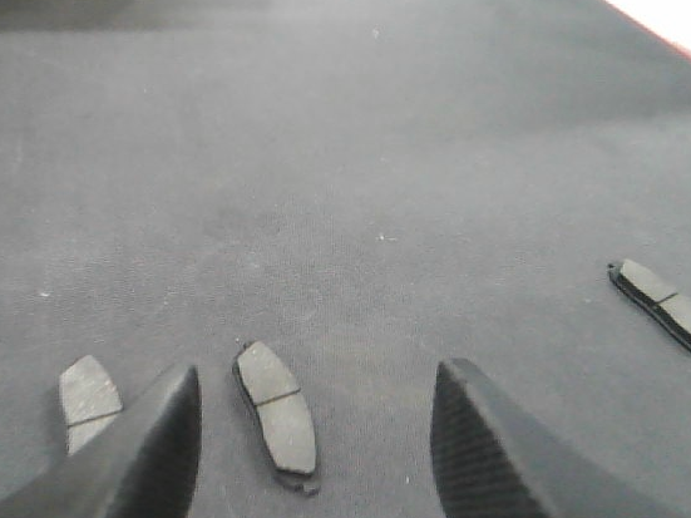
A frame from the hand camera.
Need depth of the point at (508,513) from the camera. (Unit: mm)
86
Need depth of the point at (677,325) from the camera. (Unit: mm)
511
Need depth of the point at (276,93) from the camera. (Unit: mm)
713
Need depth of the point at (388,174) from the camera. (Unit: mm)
625
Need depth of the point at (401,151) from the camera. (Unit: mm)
661
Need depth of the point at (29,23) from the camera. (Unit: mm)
755
